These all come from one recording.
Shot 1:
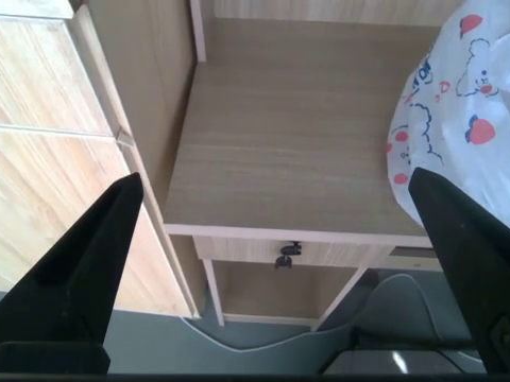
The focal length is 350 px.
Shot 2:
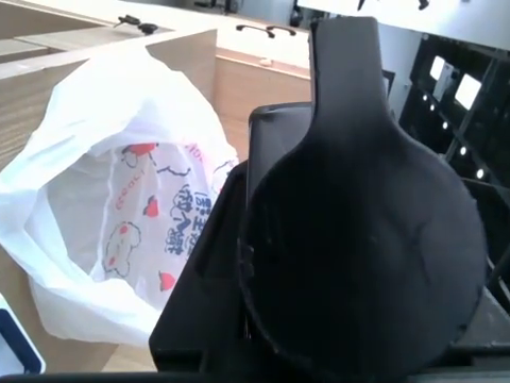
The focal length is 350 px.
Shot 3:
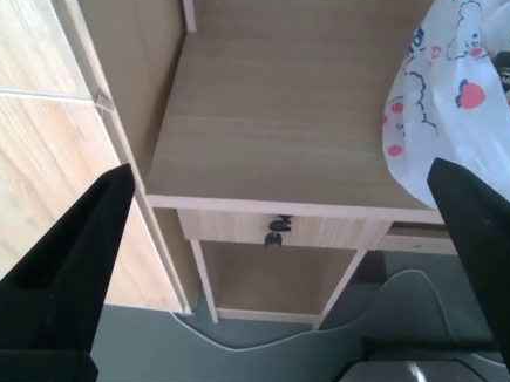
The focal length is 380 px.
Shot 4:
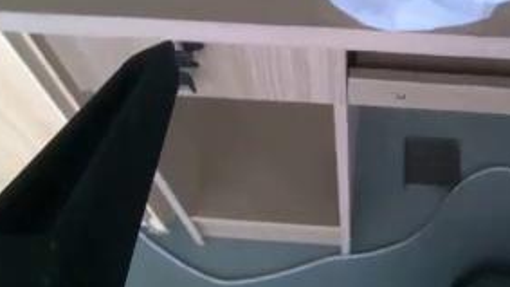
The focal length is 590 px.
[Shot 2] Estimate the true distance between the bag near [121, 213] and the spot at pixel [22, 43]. 23.6 cm.
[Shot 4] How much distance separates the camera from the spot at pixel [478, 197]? 115.2 cm.
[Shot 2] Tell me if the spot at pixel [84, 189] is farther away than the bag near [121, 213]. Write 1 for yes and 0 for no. 0
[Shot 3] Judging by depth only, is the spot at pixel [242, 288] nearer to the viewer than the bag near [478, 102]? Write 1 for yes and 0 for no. 0
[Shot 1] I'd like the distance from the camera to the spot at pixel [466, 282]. 9.9 cm.
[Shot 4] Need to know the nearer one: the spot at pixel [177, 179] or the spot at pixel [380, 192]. The spot at pixel [177, 179].
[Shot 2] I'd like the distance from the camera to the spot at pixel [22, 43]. 42.8 cm.
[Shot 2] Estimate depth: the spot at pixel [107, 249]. 49.7 cm.
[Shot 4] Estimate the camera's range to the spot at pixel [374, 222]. 116.2 cm.
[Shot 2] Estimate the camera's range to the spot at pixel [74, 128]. 28.0 cm.
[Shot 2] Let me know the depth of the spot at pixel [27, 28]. 73.7 cm.
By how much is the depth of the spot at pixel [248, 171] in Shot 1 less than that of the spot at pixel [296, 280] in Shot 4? 64.2 cm.
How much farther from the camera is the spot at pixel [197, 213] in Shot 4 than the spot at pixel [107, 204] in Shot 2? 63.1 cm.
